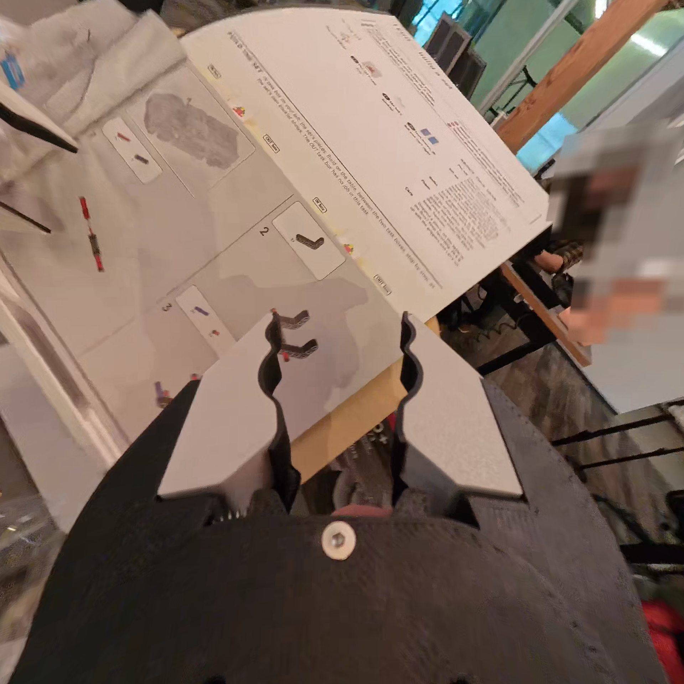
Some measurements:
Need depth of the spot at (126, 358) from the camera. I need it in m. Roughly is fine. approximately 0.19 m
Need depth of the spot at (214, 640) from the camera. I need it in m. Roughly is fine. approximately 0.04 m
Need depth of the spot at (471, 421) from the camera. I need it in m. Roughly is fine. approximately 0.08 m
Need depth of the spot at (365, 19) from the camera. I need it in m. Roughly is fine. approximately 0.28 m
Need depth of the spot at (399, 203) from the camera. I need it in m. Roughly is fine. approximately 0.22 m
